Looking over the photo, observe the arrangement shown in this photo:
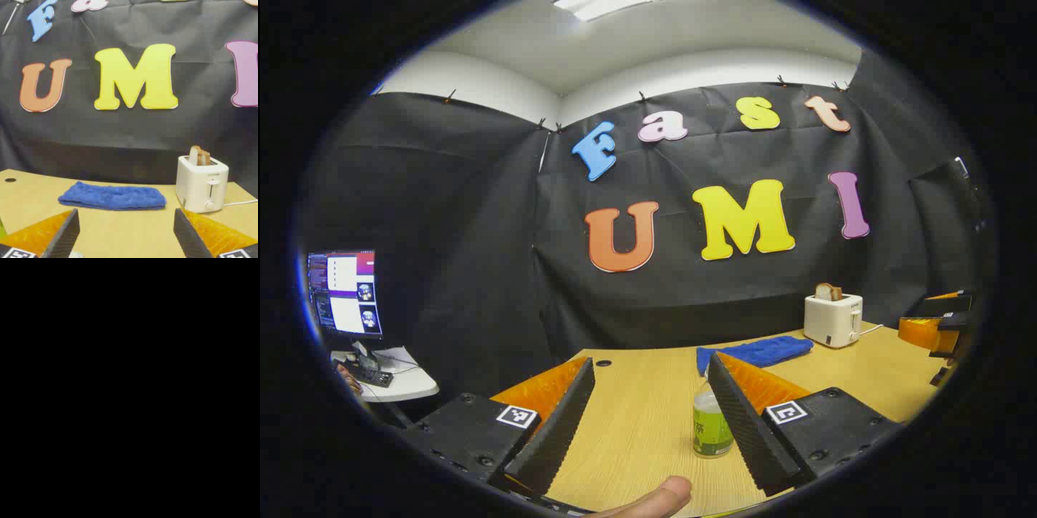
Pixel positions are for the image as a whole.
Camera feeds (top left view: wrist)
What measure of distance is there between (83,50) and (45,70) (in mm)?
225

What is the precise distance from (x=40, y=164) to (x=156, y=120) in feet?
1.946

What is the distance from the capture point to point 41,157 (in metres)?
0.868

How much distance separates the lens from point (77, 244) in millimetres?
353

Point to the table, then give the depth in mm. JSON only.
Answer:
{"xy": [134, 253], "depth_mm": 329}

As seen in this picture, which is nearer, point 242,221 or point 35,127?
point 242,221

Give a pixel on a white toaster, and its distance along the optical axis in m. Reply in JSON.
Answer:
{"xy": [201, 183], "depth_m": 0.471}

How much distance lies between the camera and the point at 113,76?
787 millimetres

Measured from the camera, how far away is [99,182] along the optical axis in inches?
31.70

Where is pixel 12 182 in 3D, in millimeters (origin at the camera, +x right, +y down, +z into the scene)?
(-519, 260, 738)

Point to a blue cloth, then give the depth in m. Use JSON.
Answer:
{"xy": [112, 196], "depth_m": 0.614}

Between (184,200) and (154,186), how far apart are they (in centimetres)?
21.5

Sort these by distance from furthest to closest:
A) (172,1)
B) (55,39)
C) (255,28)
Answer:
(55,39), (172,1), (255,28)

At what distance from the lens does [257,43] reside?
563 mm

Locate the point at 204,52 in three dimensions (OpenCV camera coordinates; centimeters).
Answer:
(29.1, -33.7, 66.9)

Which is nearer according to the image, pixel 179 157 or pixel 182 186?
pixel 182 186

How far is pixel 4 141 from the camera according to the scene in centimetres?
94.4

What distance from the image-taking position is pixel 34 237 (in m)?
0.086

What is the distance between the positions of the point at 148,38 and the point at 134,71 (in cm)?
17.9

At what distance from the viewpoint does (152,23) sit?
74.7 cm
